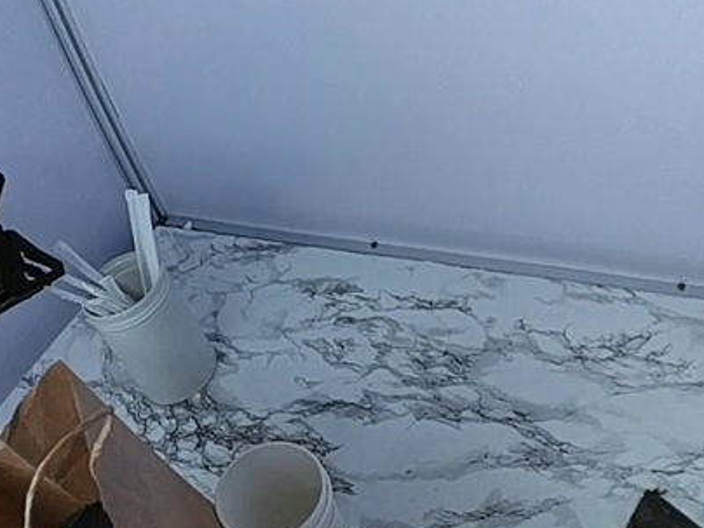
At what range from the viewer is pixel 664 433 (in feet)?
1.640

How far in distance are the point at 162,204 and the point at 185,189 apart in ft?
0.294

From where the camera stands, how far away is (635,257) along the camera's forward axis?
0.648 m

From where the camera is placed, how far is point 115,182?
0.981m

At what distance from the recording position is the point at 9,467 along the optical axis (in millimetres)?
300

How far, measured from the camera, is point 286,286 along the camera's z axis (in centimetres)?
80.1

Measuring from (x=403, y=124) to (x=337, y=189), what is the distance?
0.519 ft

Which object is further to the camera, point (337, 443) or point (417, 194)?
point (417, 194)

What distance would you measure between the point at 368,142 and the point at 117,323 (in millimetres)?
364

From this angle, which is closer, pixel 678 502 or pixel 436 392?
pixel 678 502

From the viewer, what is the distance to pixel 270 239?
891 millimetres

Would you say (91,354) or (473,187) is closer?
(473,187)

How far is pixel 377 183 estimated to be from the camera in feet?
2.511

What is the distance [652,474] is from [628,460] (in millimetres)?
27

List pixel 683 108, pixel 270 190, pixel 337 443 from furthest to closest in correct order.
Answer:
pixel 270 190 → pixel 337 443 → pixel 683 108

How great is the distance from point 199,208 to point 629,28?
727 millimetres

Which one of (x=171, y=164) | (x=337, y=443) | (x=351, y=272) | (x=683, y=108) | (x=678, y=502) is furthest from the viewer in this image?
(x=171, y=164)

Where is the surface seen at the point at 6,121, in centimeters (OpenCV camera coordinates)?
(-51.7, -20.8, 77.8)

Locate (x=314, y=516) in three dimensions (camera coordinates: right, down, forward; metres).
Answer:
(-0.027, 0.182, 0.407)

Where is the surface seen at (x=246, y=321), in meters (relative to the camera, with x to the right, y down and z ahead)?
(-0.136, 0.074, 0.767)

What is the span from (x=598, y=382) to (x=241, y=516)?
0.366 metres

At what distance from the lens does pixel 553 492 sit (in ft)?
1.618

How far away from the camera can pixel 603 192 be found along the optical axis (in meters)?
0.617
